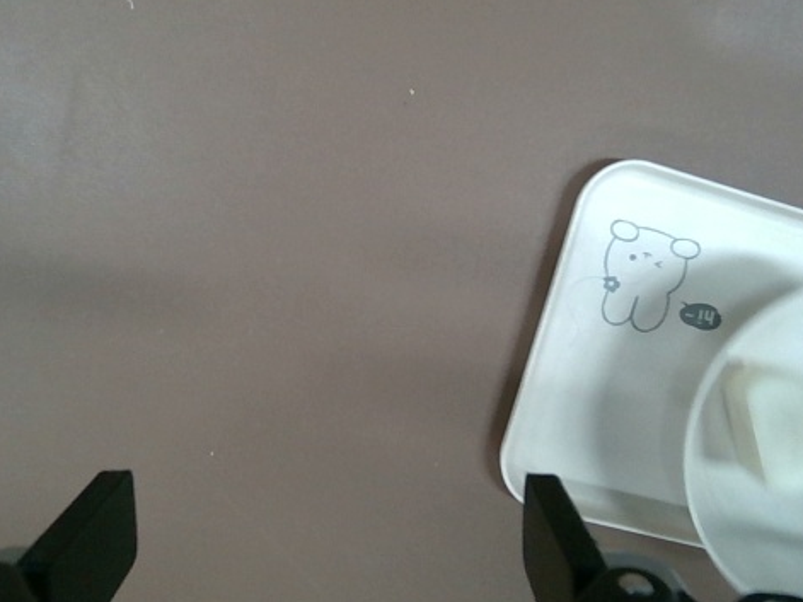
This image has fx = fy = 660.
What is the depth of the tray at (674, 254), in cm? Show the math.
Physical span ≈ 22.2 cm
Edges: (651, 534), (756, 197)
Span in the image = √((756 - 651)² + (534 - 197)²) = 353 px
Distance from the camera = focal length · physical span / span in the image = 660 · 22.2 / 353 = 41.5 cm
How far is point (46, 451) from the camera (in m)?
0.39
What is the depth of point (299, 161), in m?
0.38
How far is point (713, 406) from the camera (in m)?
0.41
